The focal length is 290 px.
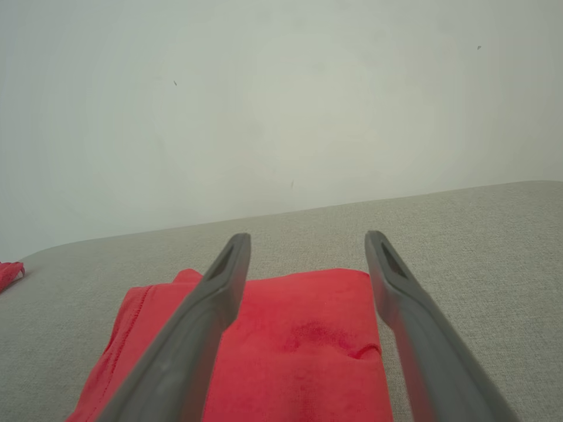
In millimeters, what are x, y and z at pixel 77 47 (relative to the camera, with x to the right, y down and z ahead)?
(-402, -323, 632)

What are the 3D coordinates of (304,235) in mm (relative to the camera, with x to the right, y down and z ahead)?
(32, 33, 380)

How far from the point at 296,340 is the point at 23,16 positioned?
828mm

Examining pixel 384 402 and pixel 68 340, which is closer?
pixel 384 402

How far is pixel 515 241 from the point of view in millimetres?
265

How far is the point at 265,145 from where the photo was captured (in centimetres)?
61.7

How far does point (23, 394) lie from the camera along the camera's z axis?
0.255 metres

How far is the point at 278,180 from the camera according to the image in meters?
0.640

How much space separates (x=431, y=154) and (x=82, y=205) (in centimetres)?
83.7

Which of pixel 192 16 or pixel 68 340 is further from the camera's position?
pixel 192 16

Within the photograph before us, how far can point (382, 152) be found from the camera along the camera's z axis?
56.6 centimetres

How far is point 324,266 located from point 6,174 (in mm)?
913

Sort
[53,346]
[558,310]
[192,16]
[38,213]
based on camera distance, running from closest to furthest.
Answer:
[558,310]
[53,346]
[192,16]
[38,213]

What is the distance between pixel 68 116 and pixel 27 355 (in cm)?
57.1

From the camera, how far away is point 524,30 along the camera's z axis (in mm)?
438

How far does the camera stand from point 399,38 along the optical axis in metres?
0.492

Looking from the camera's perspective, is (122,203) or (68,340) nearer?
(68,340)

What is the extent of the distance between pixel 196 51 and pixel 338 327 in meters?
0.574

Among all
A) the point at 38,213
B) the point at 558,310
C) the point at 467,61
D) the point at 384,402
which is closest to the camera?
the point at 384,402

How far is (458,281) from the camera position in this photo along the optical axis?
0.235m

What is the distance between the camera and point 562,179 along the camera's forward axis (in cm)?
49.6

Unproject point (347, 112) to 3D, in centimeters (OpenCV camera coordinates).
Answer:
(12.9, -19.0, 55.5)

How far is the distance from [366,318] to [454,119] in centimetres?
47.8
